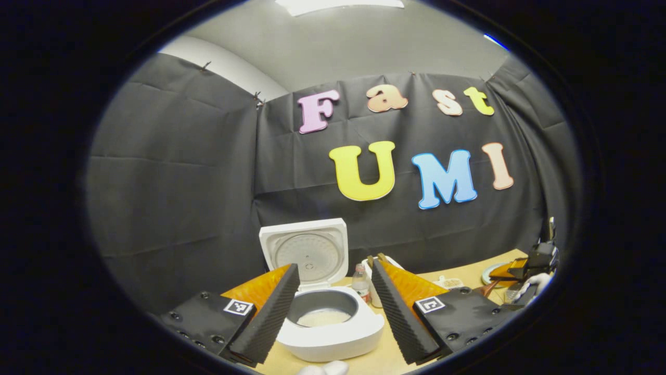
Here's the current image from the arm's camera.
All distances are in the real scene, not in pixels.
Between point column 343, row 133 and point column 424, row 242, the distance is 0.826m.
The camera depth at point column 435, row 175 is 0.747m.
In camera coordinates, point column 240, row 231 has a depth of 0.828m.
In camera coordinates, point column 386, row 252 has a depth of 0.795m.
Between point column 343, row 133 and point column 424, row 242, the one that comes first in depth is point column 424, row 242.
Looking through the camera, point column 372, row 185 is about 0.840m away.
